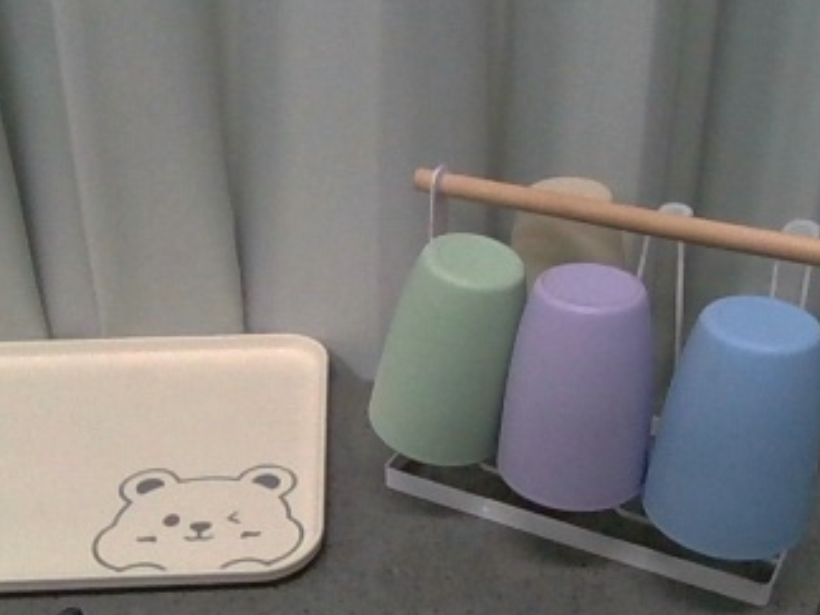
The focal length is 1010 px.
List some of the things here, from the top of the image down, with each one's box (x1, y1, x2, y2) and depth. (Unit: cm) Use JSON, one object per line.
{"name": "green cup", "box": [370, 233, 526, 466], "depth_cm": 51.6}
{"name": "purple cup", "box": [496, 263, 655, 511], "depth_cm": 46.9}

